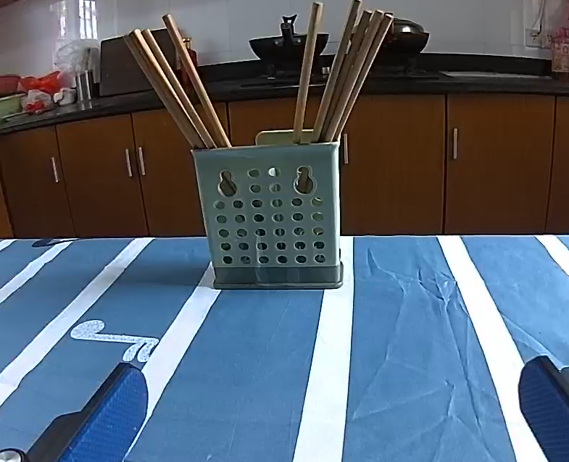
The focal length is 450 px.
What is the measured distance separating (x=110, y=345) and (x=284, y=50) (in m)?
1.452

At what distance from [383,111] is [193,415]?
1.344 metres

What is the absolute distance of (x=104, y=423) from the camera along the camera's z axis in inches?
3.59

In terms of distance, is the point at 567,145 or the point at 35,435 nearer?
the point at 35,435

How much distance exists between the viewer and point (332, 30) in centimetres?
189.0

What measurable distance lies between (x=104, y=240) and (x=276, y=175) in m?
0.325

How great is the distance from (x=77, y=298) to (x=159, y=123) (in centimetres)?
124.5

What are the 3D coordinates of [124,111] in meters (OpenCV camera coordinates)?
(-0.612, -0.449, 1.578)

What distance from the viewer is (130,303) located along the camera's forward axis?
0.431 m

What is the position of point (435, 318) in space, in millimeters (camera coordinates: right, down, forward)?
(128, 76, 364)

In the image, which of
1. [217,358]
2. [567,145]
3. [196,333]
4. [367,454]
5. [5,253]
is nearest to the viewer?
[367,454]

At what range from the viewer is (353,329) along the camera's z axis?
0.363 metres

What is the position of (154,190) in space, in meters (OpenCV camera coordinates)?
(-0.501, -0.154, 1.673)

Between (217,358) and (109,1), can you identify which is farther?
(109,1)

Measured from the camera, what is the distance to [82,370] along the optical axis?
0.329m

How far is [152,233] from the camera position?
1744 mm

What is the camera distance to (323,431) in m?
0.258

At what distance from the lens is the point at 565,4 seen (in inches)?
64.58

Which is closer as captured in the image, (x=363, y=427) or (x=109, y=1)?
(x=363, y=427)

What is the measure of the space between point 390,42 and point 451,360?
1.477m

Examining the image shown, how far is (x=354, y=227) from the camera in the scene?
162.2 centimetres

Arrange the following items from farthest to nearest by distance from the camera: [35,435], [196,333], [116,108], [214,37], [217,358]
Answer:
[214,37] → [116,108] → [196,333] → [217,358] → [35,435]

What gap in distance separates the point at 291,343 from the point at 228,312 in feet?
0.257
